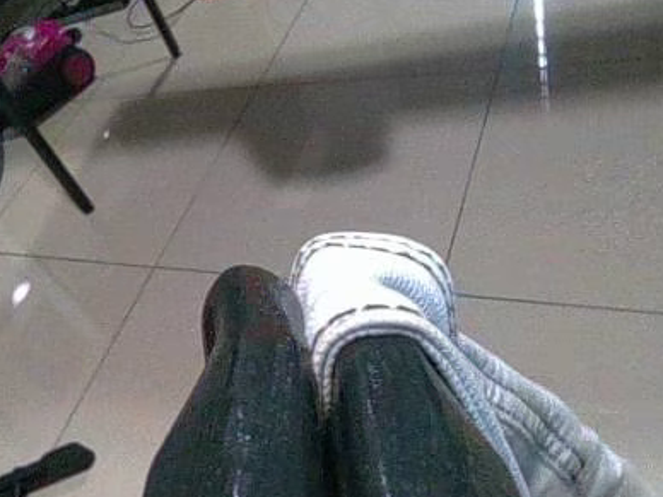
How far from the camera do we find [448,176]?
1202 mm

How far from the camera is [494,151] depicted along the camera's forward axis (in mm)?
1206

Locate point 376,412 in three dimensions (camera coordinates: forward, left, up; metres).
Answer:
(0.067, -0.004, -0.016)

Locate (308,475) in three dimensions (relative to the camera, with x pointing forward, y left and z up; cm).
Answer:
(6.3, 0.2, -2.1)

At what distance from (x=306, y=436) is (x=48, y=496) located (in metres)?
1.143

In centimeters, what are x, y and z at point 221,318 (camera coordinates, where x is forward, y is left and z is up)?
(8.5, 1.4, -0.9)

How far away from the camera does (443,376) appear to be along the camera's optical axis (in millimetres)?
76

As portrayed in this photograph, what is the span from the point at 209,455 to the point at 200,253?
1225 millimetres

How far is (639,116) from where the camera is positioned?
3.799 ft

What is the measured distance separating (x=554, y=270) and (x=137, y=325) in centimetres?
69.3

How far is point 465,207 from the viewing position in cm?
115.3

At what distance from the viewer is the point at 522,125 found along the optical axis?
1.222 metres

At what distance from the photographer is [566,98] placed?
1.228m

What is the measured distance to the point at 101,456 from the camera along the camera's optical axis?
1068mm

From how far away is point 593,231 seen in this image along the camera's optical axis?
1.064 metres
